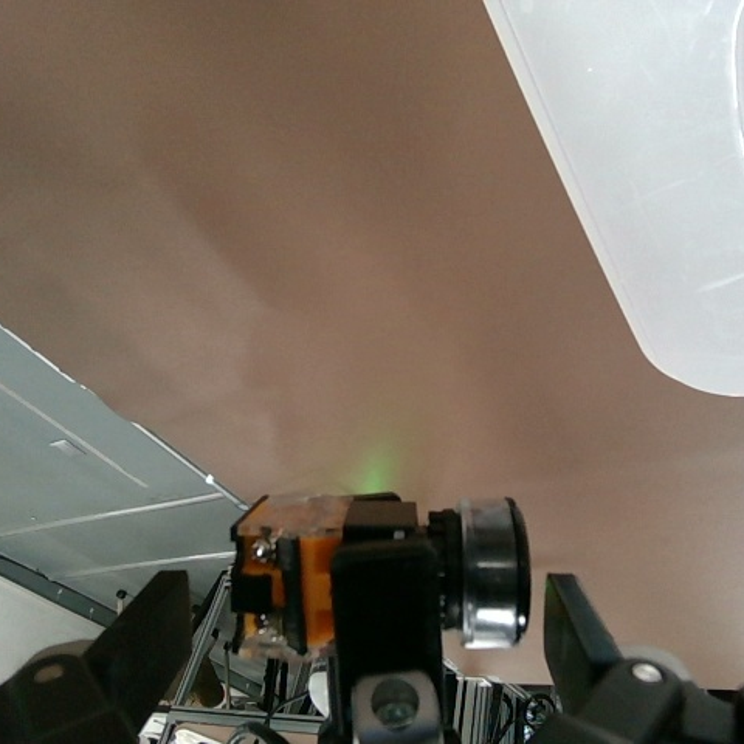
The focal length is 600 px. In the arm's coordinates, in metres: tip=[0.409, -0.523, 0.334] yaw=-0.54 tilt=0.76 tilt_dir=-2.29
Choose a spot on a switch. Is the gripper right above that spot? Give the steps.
Switch: at (299, 574)
Going straight down, the gripper lands at: (374, 571)
Gap right in the picture ≈ -0.024 m
Gap up in the picture ≈ -0.012 m
Picture right, in the arm's axes = (cos(yaw), sin(yaw)) = (cos(-0.54), sin(-0.54)) = (0.858, -0.514)
Picture up, in the arm's axes = (-sin(yaw), cos(yaw)) = (0.514, 0.858)
Move = gap right × picture right + gap up × picture up = -0.024 × (0.858, -0.514) + (-0.012) × (0.514, 0.858) = (-0.027, 0.002) m
New position = tip + move = (0.409, -0.523) + (-0.027, 0.002) = (0.382, -0.521) m
Distance to move = √((-0.027)² + 0.002²) = 0.027 m
Lined up (within 0.02 m)? 0.027 ≥ 0.02, so no
